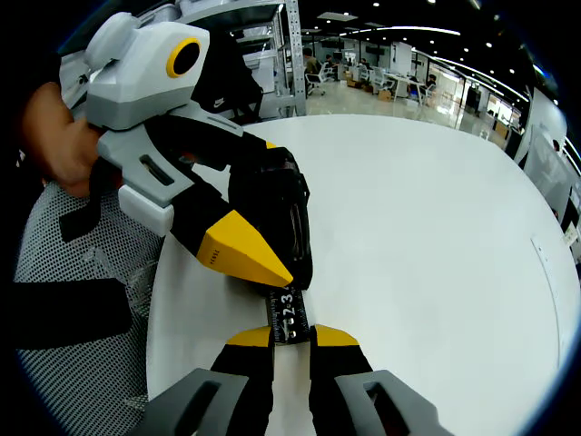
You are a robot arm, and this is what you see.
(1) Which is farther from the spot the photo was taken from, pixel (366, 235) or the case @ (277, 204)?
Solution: pixel (366, 235)
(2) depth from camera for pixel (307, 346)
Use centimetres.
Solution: 12.0 centimetres
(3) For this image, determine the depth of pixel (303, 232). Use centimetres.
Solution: 12.1 centimetres
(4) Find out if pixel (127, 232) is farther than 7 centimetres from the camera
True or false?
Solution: true
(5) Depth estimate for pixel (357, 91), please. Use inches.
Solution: 130.0 inches
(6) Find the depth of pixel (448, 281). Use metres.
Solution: 0.132 metres
